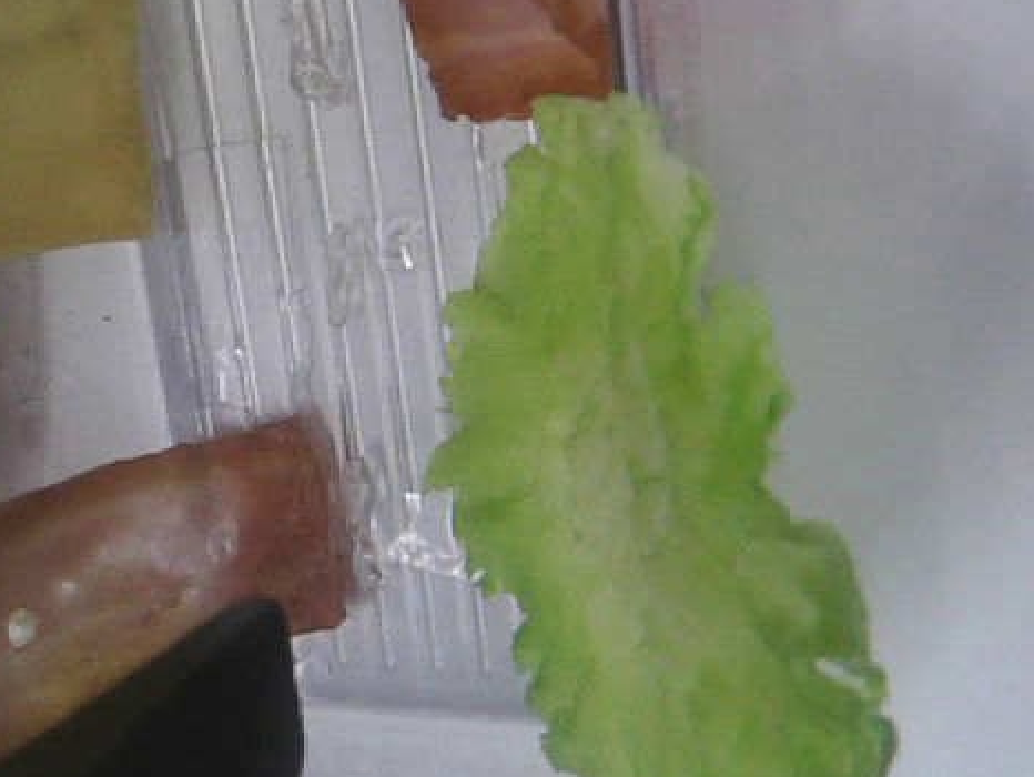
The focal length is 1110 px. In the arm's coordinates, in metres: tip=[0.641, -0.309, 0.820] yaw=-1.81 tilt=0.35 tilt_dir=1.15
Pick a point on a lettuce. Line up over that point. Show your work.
Lettuce: pixel (695, 647)
Going straight down, the gripper lands at: (716, 607)
Error right in the image ~ -0.003 m
Error up in the image ~ -0.009 m
Image right, in the arm's axes = (cos(yaw), sin(yaw)) = (cos(-1.81), sin(-1.81)) = (-0.237, -0.972)
Image up, in the arm's axes = (-sin(yaw), cos(yaw)) = (0.972, -0.237)
Move = error right * image right + error up * image up = -0.003 * (-0.237, -0.972) + (-0.009) * (0.972, -0.237) = (-0.008, 0.005) m
Target = tip + move = (0.641, -0.309) + (-0.008, 0.005) = (0.633, -0.304) m
Distance to move = sqrt((-0.008)**2 + 0.005**2) = 0.009 m
Lined up already (within 0.02 m)? 0.009 < 0.02, so yes
